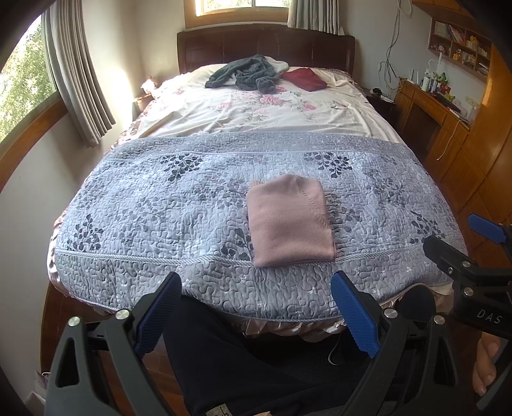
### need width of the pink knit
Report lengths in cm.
That'd be about 21.5 centimeters.

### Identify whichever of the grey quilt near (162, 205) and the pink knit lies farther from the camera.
The grey quilt lies farther out.

